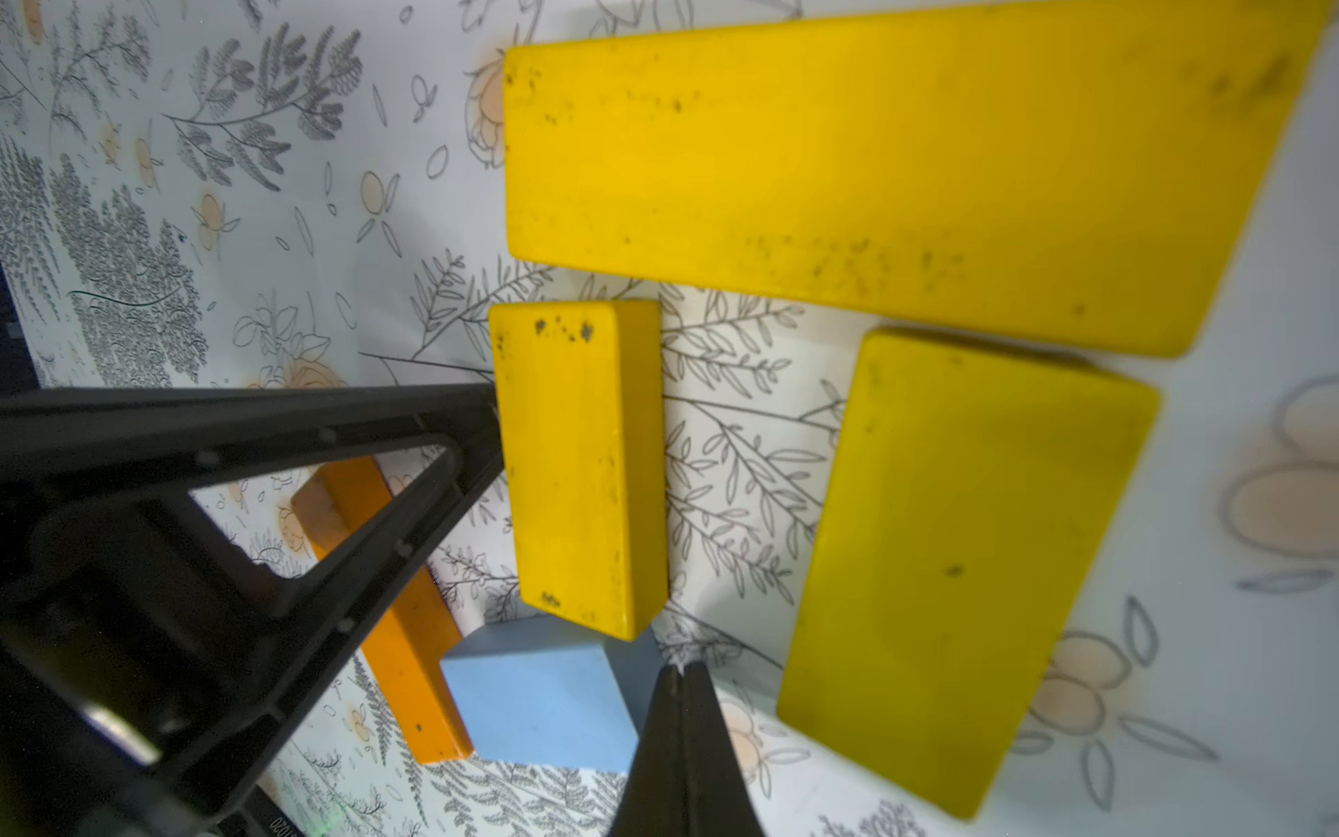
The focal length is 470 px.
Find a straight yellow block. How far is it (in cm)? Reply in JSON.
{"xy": [574, 353], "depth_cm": 8.1}
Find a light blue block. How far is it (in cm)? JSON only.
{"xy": [551, 684], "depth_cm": 10.2}
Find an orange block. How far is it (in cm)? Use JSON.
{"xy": [415, 695], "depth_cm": 13.6}
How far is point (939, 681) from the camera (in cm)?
6.4
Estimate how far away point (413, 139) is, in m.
0.109
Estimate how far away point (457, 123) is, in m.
0.102
